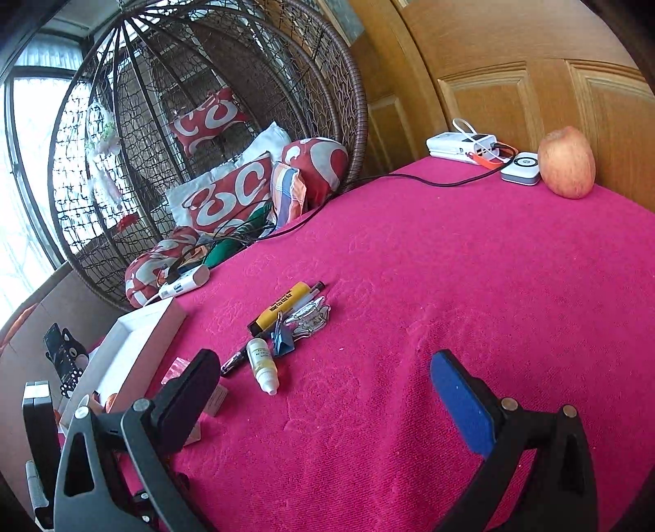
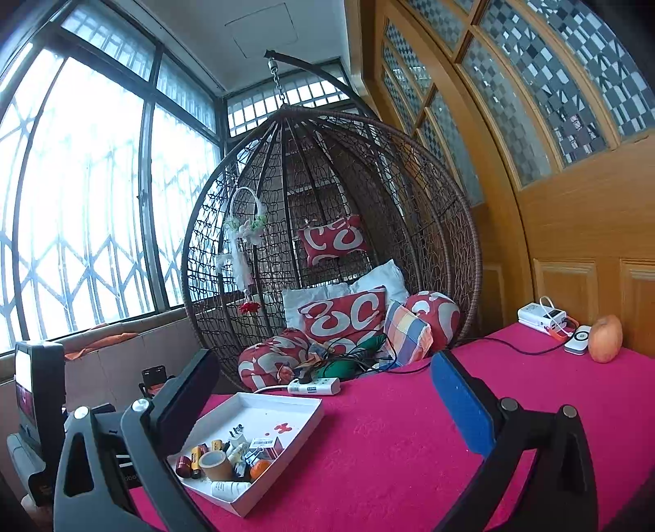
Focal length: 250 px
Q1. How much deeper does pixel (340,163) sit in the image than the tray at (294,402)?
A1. 570 millimetres

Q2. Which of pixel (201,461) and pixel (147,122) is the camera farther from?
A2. pixel (147,122)

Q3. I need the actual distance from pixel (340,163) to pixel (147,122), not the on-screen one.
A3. 1071 millimetres

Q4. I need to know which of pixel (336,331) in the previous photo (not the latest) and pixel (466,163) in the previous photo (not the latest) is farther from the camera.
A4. pixel (466,163) in the previous photo (not the latest)

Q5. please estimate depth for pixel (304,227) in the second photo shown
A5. 1233 millimetres

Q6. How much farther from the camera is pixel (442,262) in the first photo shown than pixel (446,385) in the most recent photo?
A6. 130 millimetres

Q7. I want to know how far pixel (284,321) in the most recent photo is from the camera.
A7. 1155 millimetres

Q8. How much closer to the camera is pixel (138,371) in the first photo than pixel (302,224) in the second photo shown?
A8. 978 millimetres

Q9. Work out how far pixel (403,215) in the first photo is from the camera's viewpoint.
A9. 319 millimetres

